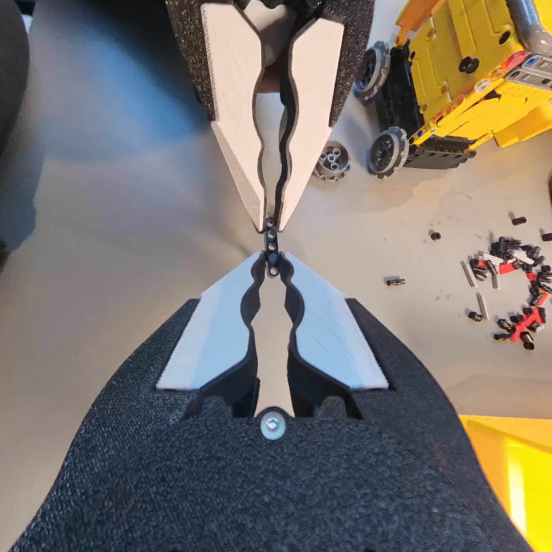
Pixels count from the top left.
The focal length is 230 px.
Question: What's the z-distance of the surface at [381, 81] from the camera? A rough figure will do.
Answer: 8 inches

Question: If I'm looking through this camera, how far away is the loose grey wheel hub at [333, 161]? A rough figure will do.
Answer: 8 inches

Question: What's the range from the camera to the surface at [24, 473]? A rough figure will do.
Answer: 6 inches

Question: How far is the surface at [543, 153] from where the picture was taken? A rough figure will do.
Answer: 11 inches

